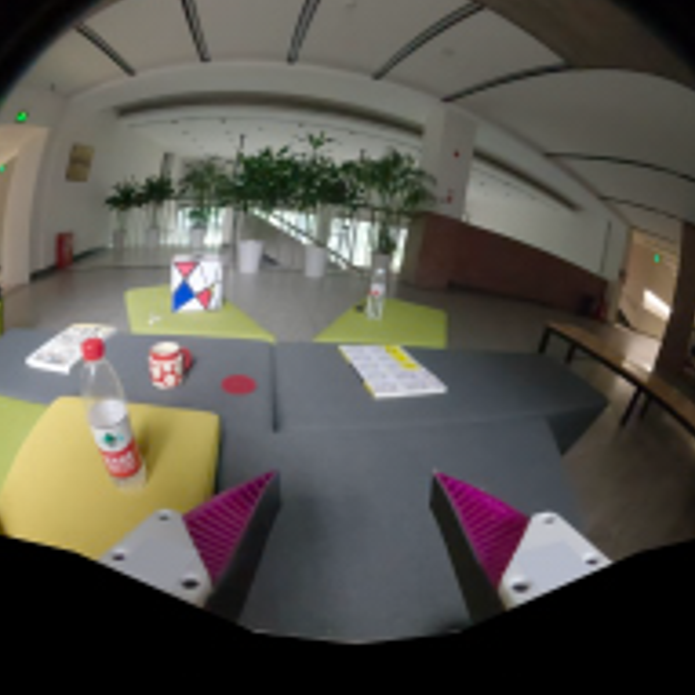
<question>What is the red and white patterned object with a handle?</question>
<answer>It is a mug.</answer>
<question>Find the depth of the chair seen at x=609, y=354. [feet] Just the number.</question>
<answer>6</answer>
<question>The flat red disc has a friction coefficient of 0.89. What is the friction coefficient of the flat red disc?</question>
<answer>The flat red disc has a friction coefficient of 0.89.</answer>
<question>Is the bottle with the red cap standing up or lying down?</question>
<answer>The bottle with the red cap is standing upright.</answer>
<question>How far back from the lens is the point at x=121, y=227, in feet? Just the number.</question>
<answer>17</answer>
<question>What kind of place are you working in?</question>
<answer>I'm in a large indoor hall or lobby with tall potted plants in the background.</answer>
